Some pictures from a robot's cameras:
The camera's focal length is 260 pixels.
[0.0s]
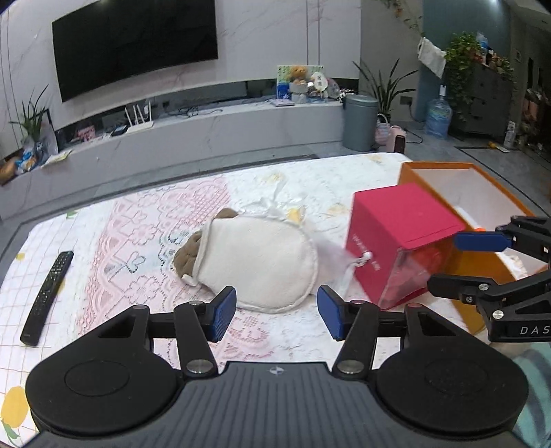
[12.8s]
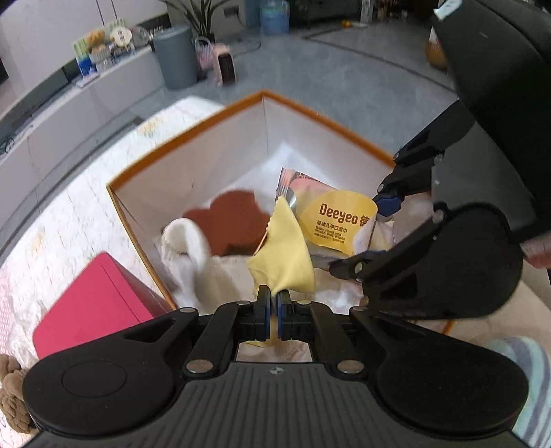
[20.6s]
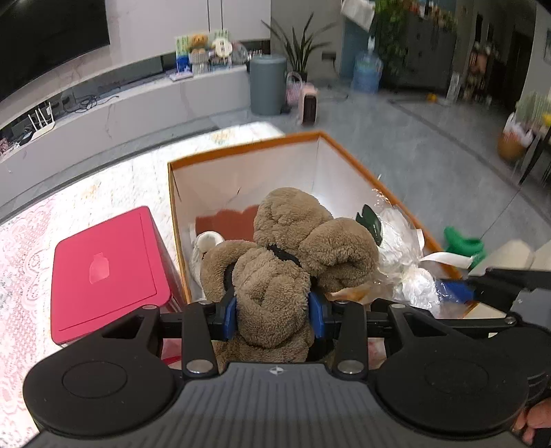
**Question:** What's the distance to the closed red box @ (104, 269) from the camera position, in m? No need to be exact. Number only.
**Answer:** 0.18

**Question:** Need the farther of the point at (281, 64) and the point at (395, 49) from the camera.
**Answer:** point at (395, 49)

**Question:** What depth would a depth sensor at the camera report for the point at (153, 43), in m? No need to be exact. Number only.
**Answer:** 1.25

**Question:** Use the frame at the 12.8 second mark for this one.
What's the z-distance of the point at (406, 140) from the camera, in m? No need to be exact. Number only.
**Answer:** 1.01

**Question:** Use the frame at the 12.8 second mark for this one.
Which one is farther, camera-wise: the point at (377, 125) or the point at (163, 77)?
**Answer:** point at (163, 77)

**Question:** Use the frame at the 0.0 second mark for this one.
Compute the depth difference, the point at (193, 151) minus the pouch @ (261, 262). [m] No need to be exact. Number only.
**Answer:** 1.36

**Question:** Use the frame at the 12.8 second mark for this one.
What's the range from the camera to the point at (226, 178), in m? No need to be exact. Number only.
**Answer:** 0.33

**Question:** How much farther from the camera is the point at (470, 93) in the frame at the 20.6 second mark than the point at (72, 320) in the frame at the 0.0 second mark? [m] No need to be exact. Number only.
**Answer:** 2.54

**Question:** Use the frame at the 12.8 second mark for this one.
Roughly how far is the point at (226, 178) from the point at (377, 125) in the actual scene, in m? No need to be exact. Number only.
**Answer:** 1.00

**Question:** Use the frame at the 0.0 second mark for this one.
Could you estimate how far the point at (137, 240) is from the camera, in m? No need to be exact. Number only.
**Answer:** 0.46

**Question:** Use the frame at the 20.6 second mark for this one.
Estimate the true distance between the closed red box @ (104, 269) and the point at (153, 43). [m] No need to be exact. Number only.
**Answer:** 1.84

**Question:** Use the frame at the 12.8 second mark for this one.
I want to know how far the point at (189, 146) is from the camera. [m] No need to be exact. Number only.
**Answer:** 0.26

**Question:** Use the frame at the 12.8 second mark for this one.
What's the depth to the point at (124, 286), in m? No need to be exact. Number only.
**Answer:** 0.16

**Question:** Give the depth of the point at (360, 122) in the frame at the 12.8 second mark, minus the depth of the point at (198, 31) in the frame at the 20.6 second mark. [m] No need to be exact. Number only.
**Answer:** -0.26

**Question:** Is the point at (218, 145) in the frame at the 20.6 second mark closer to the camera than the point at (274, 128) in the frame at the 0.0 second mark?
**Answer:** yes

